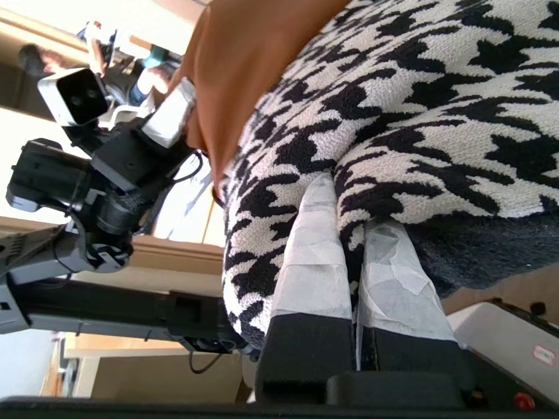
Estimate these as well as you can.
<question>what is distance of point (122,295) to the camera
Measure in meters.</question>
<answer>approximately 0.553 meters</answer>
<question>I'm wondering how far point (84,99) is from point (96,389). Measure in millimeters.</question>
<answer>approximately 1065 millimeters</answer>
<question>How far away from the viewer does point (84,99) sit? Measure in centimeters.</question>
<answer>approximately 36.8 centimeters</answer>
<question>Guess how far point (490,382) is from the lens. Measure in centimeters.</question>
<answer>approximately 59.4 centimeters</answer>
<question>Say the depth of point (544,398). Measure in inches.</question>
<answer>approximately 20.5 inches</answer>
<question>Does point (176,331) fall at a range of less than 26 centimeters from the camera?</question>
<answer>no</answer>
